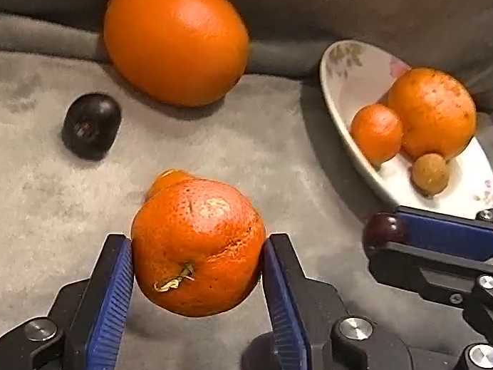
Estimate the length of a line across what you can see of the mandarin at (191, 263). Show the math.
Physical size ≈ 3.9 cm
Edges: (178, 314), (213, 180)
Size in pixels = √((213 − 178)² + (314 − 180)²) = 138 px
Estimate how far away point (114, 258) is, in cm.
10.6
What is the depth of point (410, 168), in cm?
29.2
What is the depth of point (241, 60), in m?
0.216
